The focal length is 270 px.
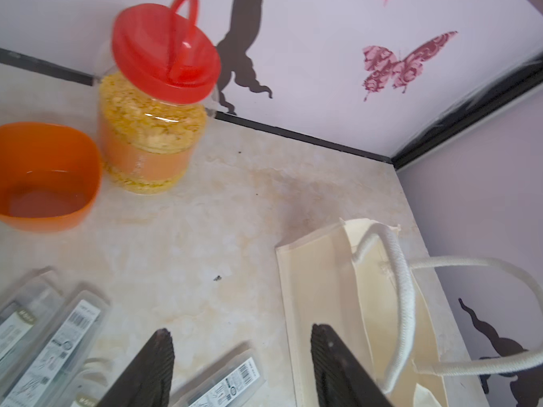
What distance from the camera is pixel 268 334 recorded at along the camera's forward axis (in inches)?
15.85

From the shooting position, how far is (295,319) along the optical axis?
0.424 metres

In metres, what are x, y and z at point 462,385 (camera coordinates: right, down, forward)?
(0.370, 0.336, 0.591)

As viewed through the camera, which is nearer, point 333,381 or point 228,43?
point 333,381

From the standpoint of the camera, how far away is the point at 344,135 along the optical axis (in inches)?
28.79

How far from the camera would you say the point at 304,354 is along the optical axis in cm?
40.5

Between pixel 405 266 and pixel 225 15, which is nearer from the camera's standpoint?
pixel 405 266

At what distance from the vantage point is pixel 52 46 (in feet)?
1.223

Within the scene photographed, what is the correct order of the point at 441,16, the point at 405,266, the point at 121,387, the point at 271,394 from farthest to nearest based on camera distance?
1. the point at 441,16
2. the point at 271,394
3. the point at 405,266
4. the point at 121,387

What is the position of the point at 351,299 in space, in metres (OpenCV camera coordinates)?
(0.090, 0.104, 0.330)

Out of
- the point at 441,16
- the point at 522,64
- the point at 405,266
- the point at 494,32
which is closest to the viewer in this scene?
the point at 405,266

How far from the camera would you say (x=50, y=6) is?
33.1 cm

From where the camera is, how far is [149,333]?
1.037 ft

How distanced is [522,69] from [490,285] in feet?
1.520

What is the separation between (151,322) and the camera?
12.69 inches

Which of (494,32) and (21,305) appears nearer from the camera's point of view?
(21,305)

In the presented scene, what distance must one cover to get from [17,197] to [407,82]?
2.429 ft

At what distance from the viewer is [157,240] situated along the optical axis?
365 mm

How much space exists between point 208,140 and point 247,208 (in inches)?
5.48

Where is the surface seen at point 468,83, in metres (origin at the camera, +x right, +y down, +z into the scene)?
(0.457, -0.265, 0.684)

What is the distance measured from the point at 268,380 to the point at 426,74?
65.0cm

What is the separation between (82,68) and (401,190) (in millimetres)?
782

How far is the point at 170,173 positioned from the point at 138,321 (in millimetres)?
178
